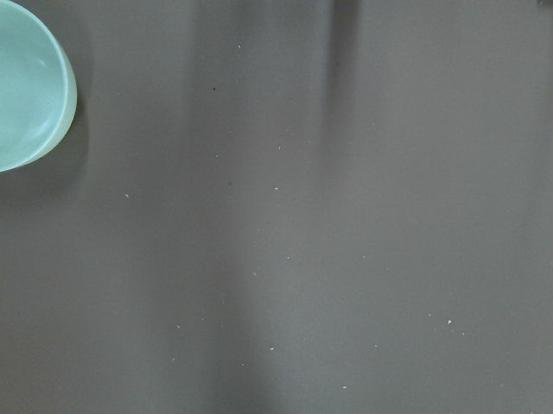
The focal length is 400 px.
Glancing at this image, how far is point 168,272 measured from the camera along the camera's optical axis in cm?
36.6

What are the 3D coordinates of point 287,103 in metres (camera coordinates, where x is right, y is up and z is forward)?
(0.009, 0.092, 0.359)

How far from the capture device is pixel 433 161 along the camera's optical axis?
36.2 centimetres

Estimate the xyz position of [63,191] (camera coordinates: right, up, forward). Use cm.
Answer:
(-19.4, 1.3, 36.1)

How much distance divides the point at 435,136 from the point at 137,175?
27.1 centimetres

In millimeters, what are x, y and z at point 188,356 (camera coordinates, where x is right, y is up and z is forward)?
(-82, -140, 370)

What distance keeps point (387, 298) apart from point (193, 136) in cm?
23.1

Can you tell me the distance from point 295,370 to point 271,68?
27.8 centimetres

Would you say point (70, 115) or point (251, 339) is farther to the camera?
point (251, 339)

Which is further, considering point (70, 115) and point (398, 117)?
point (398, 117)

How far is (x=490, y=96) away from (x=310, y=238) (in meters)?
0.207

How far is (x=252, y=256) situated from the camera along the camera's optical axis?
0.366 metres

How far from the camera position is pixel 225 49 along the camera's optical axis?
35.6 cm

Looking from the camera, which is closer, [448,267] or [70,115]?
[70,115]

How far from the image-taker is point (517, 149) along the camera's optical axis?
1.189 ft

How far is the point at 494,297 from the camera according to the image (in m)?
0.370

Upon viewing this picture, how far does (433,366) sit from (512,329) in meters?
0.082

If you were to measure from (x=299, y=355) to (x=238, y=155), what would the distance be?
0.193 metres

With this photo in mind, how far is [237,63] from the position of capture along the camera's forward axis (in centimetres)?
35.7

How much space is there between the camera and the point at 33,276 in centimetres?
36.5

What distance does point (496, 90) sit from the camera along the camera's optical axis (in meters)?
0.359
